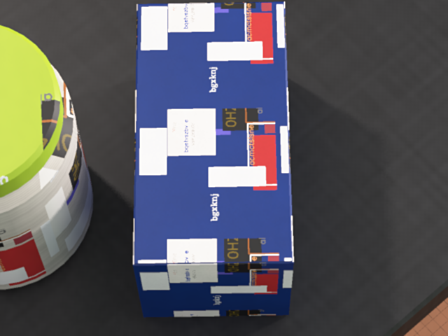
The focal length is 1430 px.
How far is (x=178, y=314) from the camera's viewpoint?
0.663 m

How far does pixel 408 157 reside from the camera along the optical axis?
69.8 cm

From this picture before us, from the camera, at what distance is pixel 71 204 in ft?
2.085

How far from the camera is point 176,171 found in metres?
0.619

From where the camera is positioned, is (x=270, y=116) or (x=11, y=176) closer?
(x=11, y=176)

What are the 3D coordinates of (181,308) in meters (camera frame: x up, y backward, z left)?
(-0.064, -0.655, 0.019)

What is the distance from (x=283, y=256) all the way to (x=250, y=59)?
0.311 ft

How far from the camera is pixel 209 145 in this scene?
24.56 inches

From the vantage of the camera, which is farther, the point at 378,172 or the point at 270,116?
the point at 378,172

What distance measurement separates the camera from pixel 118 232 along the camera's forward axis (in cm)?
68.4

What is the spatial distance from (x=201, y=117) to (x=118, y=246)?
0.291 ft

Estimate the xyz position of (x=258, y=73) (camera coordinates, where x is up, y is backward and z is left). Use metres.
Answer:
(0.042, -0.638, -0.015)

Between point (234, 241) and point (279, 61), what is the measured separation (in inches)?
3.50

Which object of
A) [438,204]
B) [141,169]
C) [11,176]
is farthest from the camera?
[438,204]

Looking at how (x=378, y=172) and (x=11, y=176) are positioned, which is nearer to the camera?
(x=11, y=176)

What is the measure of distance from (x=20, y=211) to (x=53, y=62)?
14.5 centimetres

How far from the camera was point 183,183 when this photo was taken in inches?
24.27

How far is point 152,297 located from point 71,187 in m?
0.062

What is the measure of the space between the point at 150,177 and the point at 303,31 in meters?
0.150

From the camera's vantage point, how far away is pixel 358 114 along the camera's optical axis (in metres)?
0.708

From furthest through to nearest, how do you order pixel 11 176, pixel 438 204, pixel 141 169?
pixel 438 204, pixel 141 169, pixel 11 176

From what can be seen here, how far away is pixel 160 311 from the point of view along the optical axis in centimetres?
65.9

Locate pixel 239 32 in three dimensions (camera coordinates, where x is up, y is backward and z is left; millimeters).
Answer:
(61, -647, -7)
